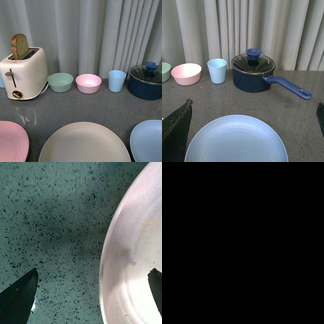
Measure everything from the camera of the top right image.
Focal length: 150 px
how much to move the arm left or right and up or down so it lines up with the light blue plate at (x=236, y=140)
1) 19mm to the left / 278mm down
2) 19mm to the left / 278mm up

1

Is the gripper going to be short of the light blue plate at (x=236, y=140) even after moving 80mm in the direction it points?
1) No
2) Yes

2

